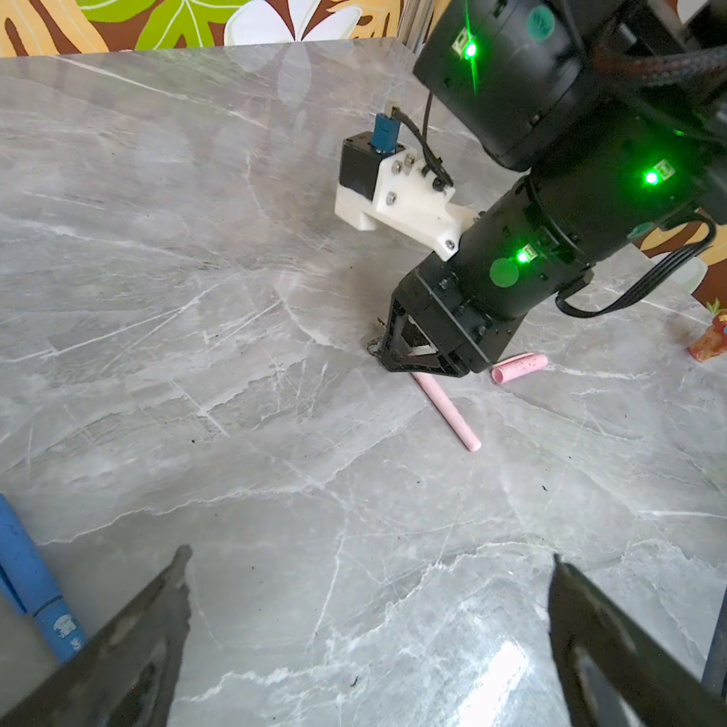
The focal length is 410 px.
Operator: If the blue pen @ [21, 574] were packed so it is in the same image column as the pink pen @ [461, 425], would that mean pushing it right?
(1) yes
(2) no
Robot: (1)
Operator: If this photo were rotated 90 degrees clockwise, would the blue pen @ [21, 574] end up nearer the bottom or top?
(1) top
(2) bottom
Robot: (1)
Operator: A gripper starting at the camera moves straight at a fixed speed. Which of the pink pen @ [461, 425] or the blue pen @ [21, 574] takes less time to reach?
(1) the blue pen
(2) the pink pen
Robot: (1)
